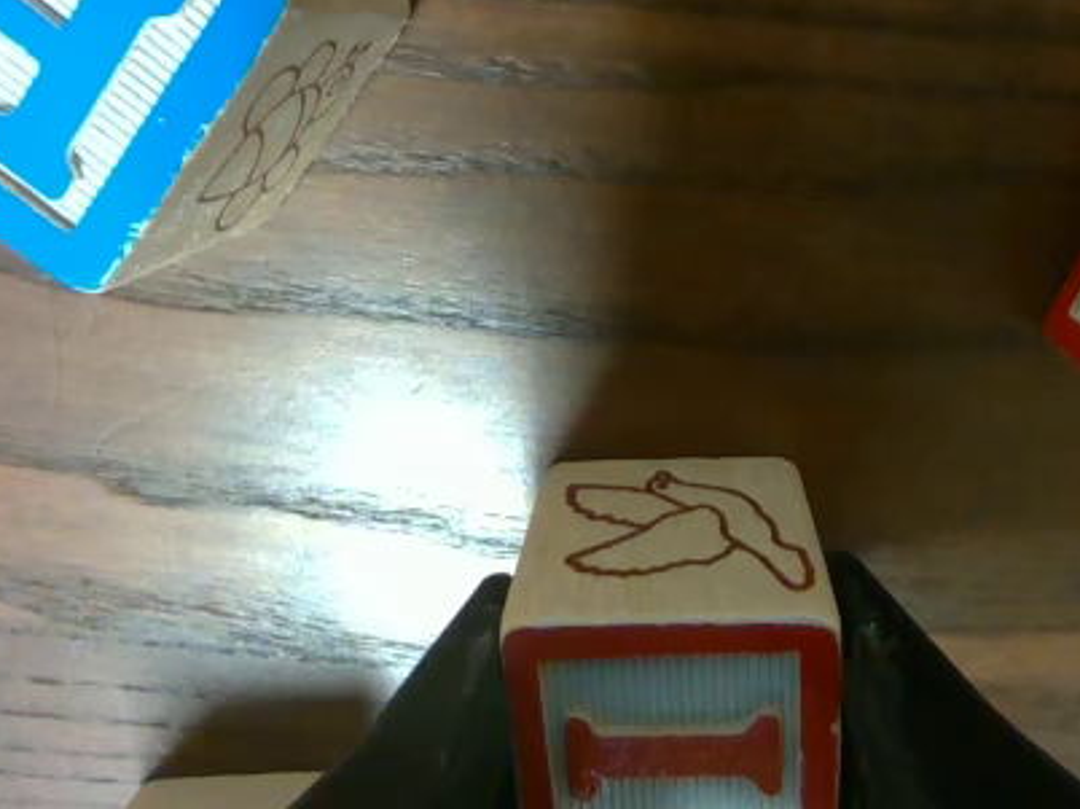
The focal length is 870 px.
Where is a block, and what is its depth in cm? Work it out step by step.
Pixel: (670, 624)
Edges: (503, 634), (839, 634)
Apparent size = 839 - 503 = 336 px
True size ≈ 2.9 cm
Distance from the camera = focal length · true size / apparent size = 870 · 2.9 / 336 = 7.5 cm
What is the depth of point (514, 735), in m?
0.076
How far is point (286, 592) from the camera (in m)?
0.110
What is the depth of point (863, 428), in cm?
10.1
